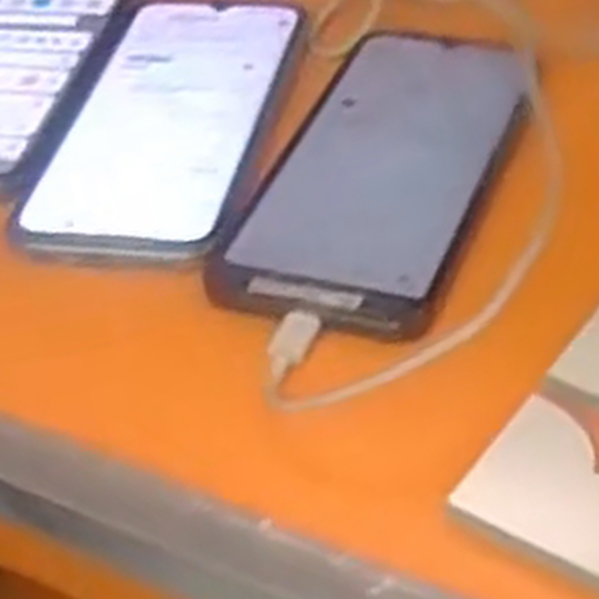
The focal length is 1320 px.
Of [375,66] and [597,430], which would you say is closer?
[597,430]

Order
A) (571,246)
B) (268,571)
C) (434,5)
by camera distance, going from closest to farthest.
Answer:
(268,571), (571,246), (434,5)

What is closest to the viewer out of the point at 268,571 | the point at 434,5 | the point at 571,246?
the point at 268,571

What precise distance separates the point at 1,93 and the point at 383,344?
22.3 cm

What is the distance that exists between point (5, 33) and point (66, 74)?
0.048 m

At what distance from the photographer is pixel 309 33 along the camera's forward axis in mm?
571

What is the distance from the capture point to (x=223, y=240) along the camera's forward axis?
0.470 metres

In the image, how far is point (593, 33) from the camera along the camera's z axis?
1.837ft

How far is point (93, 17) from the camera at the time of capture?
23.48 inches

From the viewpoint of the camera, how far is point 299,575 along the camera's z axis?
36.9 centimetres

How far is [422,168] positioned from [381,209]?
0.083 feet

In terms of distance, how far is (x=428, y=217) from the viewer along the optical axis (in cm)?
46.4

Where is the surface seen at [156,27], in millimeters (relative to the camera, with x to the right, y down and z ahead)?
(-63, -120, 584)

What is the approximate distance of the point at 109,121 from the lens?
1.735 ft

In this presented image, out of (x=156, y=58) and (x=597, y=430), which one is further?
(x=156, y=58)

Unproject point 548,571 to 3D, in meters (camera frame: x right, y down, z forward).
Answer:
(0.067, 0.073, 0.356)

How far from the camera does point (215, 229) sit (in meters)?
0.475

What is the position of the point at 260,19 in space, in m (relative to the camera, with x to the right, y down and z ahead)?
(-0.017, -0.123, 0.578)

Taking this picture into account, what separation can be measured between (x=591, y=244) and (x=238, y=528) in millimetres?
213

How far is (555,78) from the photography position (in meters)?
0.552

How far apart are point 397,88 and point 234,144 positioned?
0.070 meters

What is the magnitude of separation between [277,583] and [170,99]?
23.6 cm
